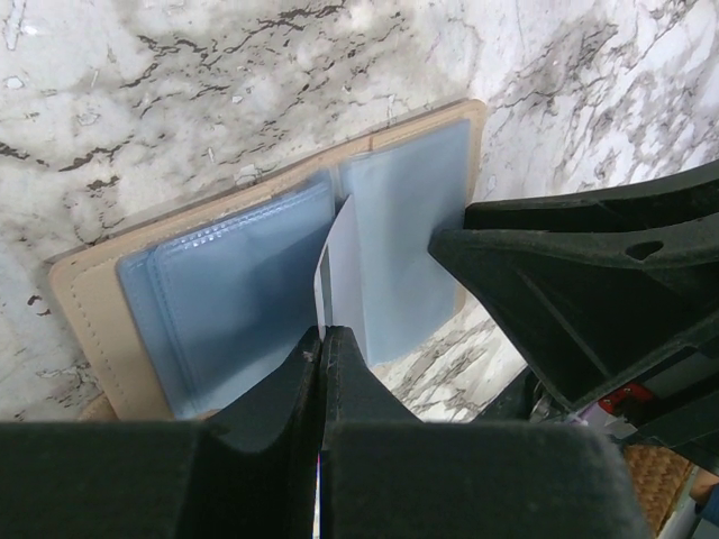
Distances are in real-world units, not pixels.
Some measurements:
1. How far are pixel (381, 504) and pixel (301, 270) from each other? Use a full sentence.
The actual distance between pixel (381, 504) and pixel (301, 270) is close to 12.6 cm.
2. Please tell me the depth of pixel (249, 403) as seen from the camera. Use a full sentence.
The scene depth at pixel (249, 403) is 8.6 cm.
3. I want to know how far pixel (381, 504) is from the camera. Use a full sentence.
The camera sees pixel (381, 504) at a depth of 3.0 cm.
4. Seen from the camera, which is farther off, pixel (691, 125) or pixel (102, 483)? Use a full sentence.
Of the pair pixel (691, 125) and pixel (102, 483), the one farther out is pixel (691, 125).
